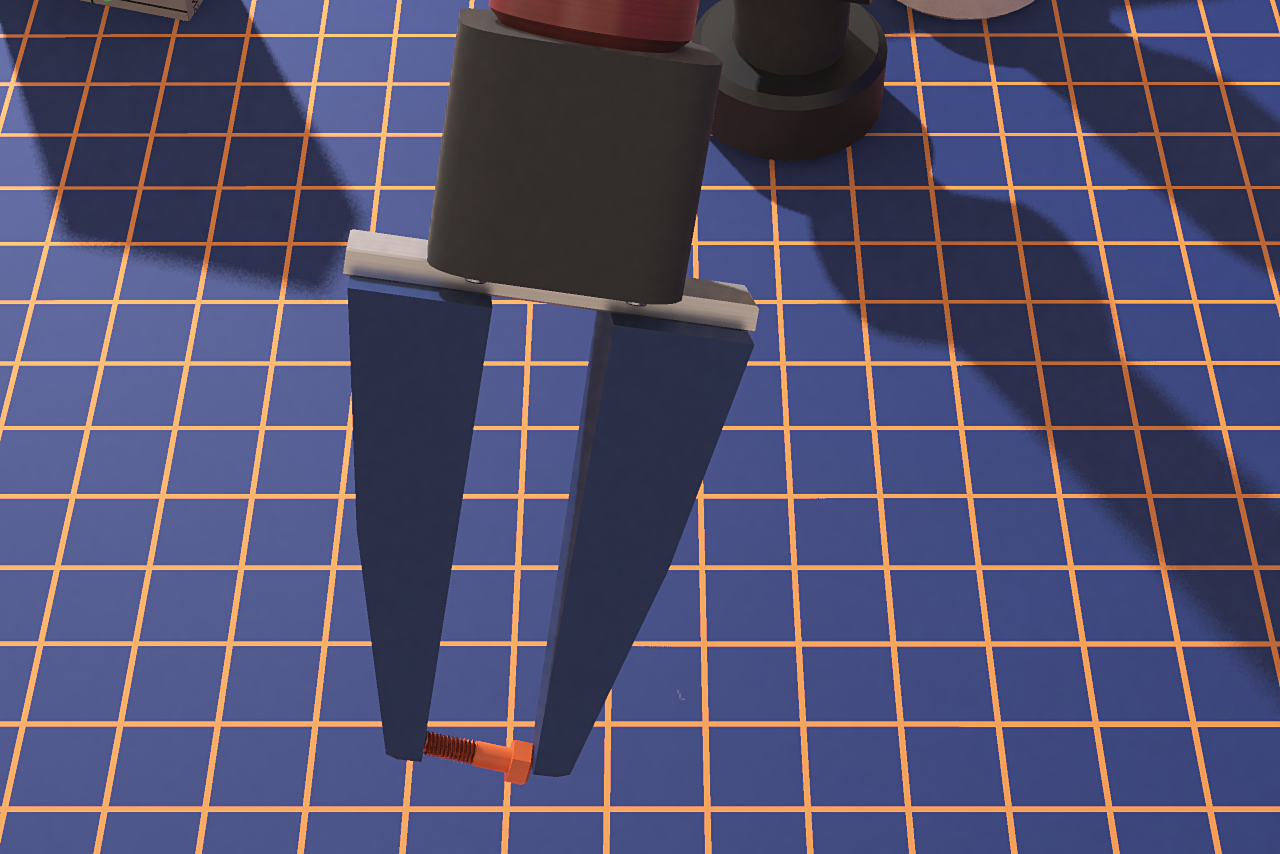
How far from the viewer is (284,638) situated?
2.474ft

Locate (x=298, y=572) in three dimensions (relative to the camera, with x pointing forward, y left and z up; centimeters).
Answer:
(77.3, 12.1, -5.1)

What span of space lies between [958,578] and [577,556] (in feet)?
1.038

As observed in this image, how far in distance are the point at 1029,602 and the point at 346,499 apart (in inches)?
9.73

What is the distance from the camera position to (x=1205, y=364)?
0.837m

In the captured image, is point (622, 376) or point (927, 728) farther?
point (927, 728)

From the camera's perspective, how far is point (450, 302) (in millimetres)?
455

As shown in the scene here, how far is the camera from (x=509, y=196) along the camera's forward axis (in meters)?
0.447

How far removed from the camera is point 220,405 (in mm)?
824

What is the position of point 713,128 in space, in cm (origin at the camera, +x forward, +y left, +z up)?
(91.3, -3.1, 12.5)

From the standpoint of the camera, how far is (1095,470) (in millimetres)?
802

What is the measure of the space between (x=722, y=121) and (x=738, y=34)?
1.42 inches

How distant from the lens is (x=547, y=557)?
77.7cm

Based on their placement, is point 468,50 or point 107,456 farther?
point 107,456

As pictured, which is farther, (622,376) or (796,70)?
(796,70)

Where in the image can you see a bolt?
(484, 755)

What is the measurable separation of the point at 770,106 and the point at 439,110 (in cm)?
14.6

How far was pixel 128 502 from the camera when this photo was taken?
2.603 ft
